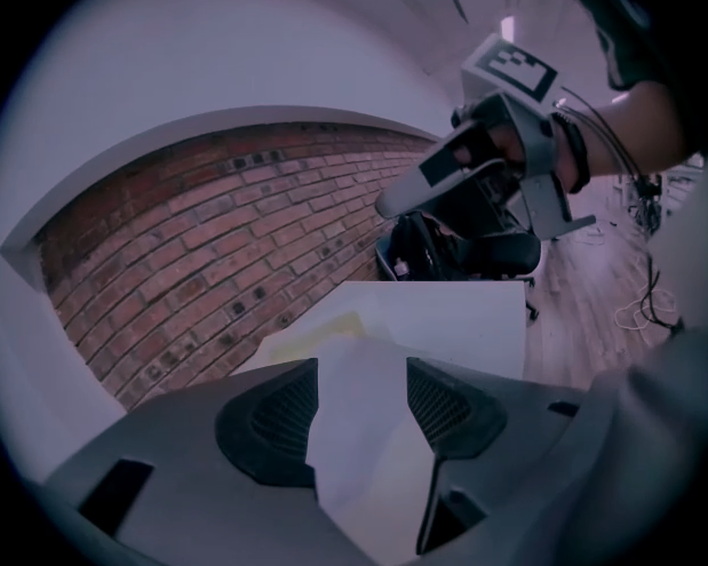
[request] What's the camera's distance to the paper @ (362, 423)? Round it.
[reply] 8 in.
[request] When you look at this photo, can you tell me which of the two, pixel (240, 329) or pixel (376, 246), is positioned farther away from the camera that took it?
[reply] Pixel (376, 246).
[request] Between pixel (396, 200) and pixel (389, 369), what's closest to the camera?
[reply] Pixel (396, 200).
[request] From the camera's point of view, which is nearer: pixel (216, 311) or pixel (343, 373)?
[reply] Pixel (343, 373).
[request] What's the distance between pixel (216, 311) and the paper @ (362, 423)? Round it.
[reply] 19 in.
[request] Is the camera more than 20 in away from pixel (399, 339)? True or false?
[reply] False.
